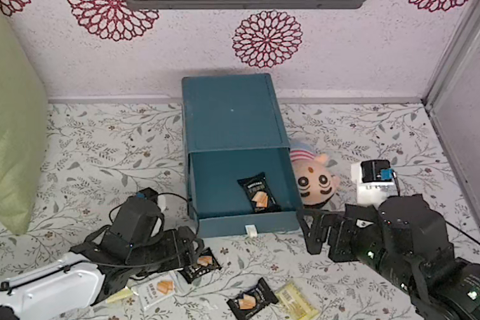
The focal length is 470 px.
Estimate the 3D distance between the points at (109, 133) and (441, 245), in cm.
82.1
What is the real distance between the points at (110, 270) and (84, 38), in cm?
67.1
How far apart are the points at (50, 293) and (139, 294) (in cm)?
37.8
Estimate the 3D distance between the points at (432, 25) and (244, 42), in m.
0.448
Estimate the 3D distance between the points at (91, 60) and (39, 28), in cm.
14.3
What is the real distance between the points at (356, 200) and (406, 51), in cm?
41.4
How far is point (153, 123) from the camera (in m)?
1.198
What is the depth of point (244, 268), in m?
0.945
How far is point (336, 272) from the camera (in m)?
0.943
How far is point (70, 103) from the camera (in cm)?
124.2
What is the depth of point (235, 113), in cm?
91.2
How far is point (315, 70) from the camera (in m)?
1.232
